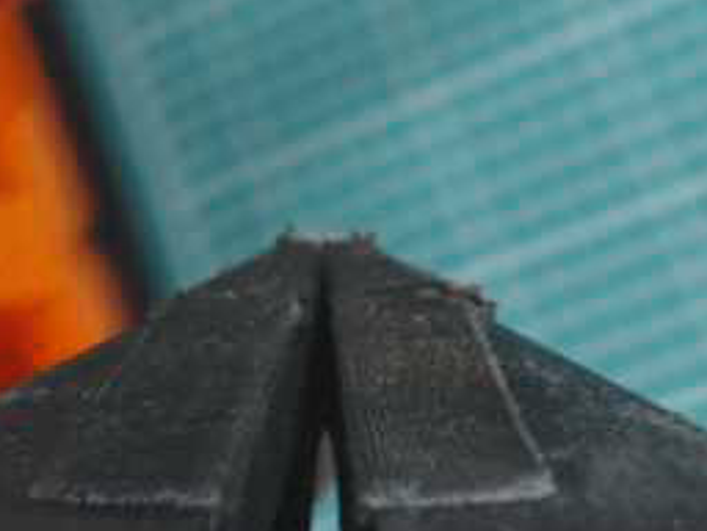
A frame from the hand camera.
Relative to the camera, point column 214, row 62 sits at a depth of 507 millimetres.
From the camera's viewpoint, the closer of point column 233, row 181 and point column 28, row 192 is point column 28, row 192.
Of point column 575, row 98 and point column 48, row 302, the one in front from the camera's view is point column 48, row 302.
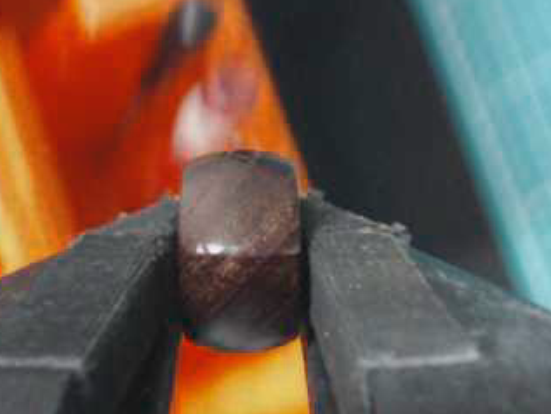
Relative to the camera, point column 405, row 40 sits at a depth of 555 millimetres.
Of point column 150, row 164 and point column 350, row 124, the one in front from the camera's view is point column 150, row 164.
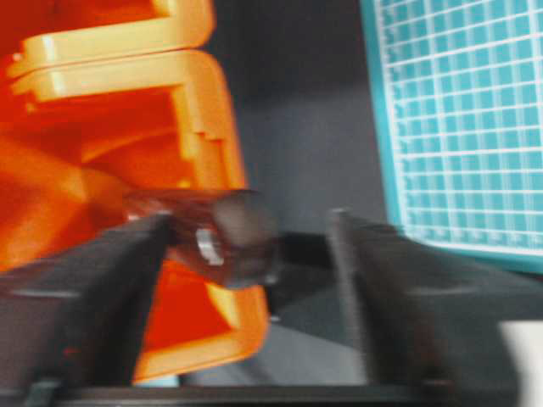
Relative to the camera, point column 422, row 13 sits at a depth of 281 millimetres.
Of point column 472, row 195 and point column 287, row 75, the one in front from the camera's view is point column 472, row 195.
